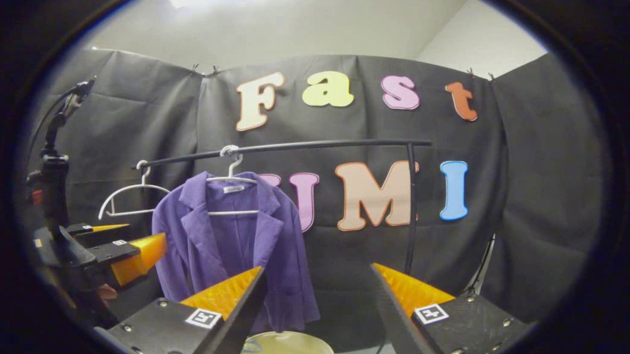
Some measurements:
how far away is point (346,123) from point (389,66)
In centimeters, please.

47 cm

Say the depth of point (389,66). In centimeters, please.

80 cm

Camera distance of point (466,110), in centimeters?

73 cm

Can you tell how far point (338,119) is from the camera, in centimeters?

82 cm

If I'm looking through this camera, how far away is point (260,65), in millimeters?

916 mm

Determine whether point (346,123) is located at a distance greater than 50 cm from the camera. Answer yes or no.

yes

